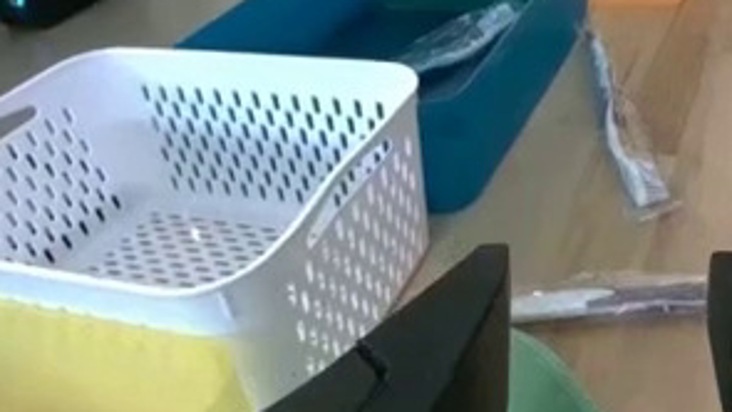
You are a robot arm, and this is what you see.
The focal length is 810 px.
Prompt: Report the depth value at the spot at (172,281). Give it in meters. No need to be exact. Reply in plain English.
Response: The estimated depth of the spot at (172,281) from the camera is 0.40 m.

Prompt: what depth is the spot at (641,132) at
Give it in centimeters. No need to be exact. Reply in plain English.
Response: The camera is separated from the spot at (641,132) by 42 cm.

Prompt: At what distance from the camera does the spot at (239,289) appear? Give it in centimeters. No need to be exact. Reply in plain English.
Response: The camera is separated from the spot at (239,289) by 26 cm.

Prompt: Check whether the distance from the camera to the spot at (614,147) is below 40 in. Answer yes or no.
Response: Yes.

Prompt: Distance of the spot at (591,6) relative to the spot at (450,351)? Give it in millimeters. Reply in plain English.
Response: The Euclidean distance from the spot at (450,351) to the spot at (591,6) measures 541 mm.

